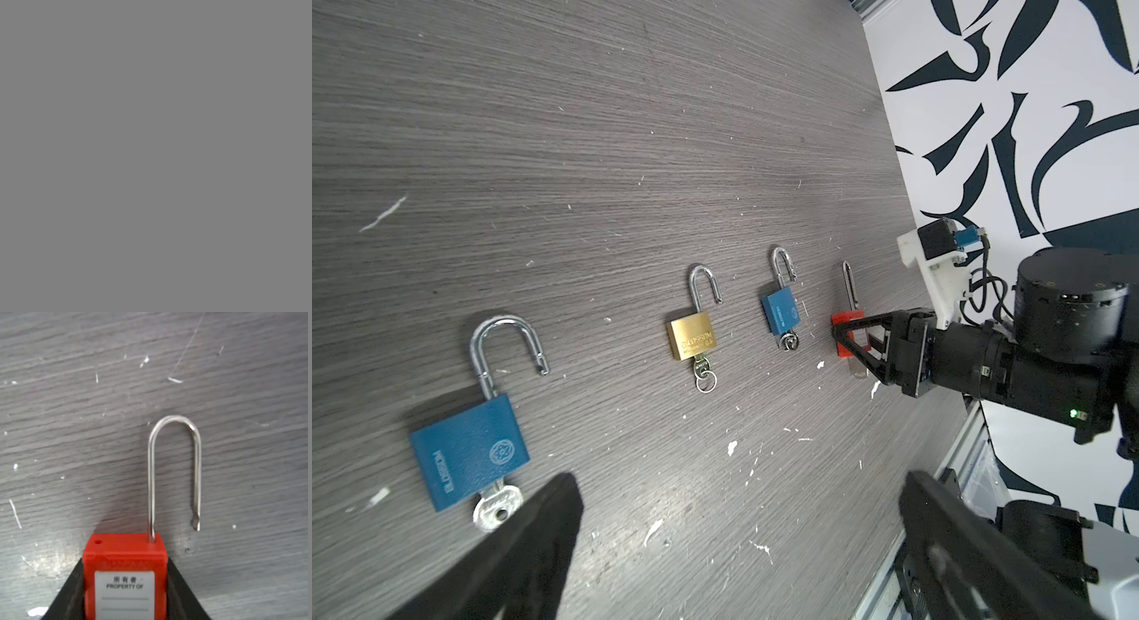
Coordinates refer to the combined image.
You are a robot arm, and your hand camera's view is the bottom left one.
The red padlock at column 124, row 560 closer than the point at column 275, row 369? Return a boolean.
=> true
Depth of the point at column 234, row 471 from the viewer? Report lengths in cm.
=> about 10.2 cm
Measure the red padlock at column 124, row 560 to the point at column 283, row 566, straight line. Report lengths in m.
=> about 0.094 m
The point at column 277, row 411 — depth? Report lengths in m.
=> about 0.102 m
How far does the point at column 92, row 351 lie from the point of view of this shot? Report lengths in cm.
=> about 8.5 cm
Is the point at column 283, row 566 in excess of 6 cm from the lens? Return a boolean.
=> true
